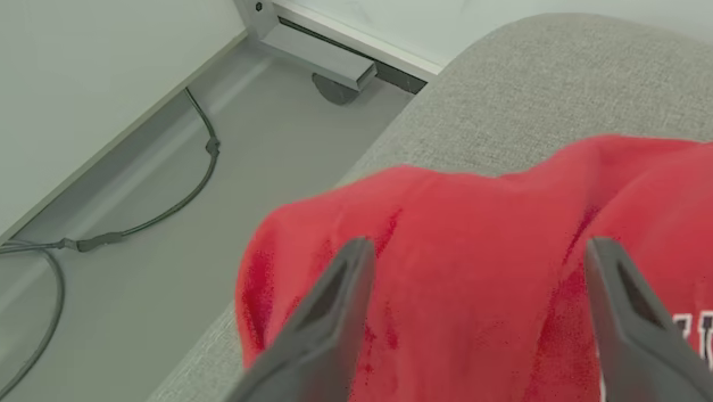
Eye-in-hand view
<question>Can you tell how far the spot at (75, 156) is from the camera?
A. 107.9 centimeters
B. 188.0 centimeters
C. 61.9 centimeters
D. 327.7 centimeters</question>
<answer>C.</answer>
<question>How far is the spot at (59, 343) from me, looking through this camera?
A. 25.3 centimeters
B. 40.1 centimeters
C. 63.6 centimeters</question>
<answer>C.</answer>
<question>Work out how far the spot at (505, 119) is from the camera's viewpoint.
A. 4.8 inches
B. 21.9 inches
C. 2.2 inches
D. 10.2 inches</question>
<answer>D.</answer>
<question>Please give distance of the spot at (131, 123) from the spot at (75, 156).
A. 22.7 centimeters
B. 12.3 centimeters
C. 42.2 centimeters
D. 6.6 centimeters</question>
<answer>D.</answer>
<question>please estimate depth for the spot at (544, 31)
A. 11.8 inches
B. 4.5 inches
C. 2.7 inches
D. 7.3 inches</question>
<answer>A.</answer>
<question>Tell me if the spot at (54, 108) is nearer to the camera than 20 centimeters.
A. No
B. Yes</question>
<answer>A.</answer>
